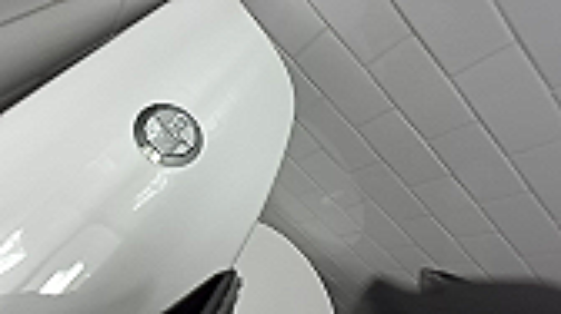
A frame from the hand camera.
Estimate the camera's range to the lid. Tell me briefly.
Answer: That's 70.8 cm.
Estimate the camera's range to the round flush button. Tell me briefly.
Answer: That's 25.7 cm.
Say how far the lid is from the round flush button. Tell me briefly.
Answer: I'd say 54.8 cm.
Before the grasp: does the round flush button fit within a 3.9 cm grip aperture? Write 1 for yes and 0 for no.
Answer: 0
